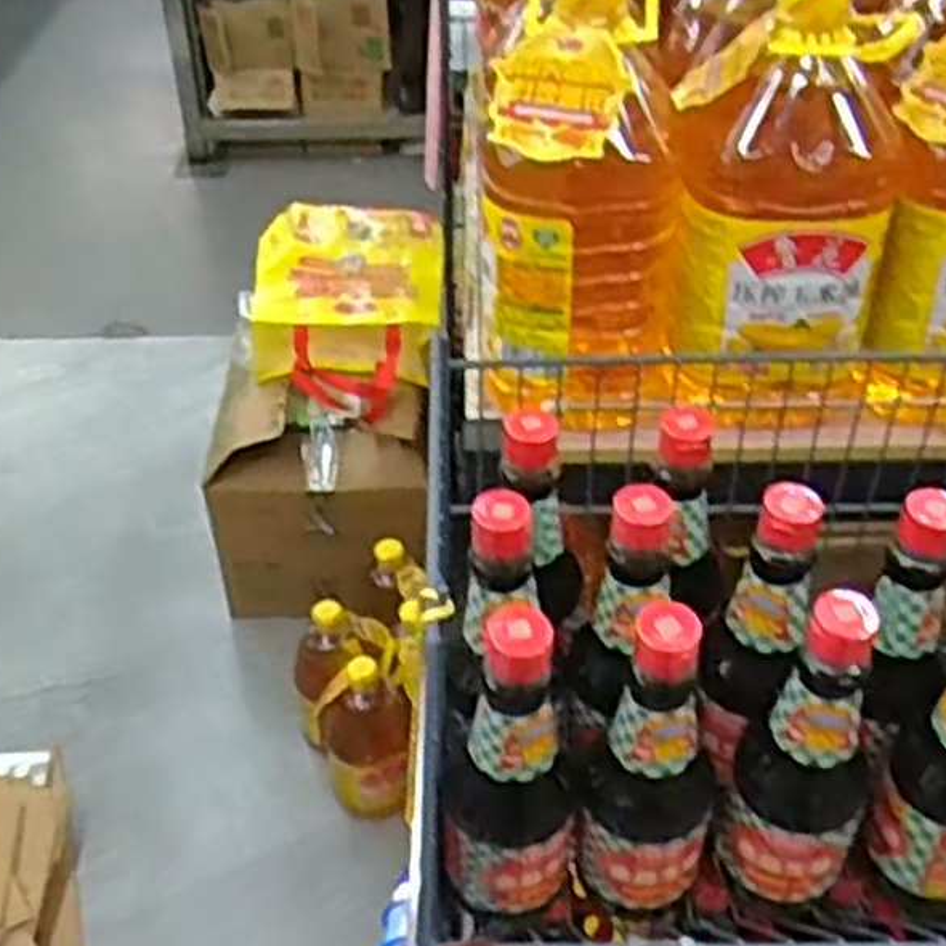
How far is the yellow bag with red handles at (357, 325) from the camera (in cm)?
185.3
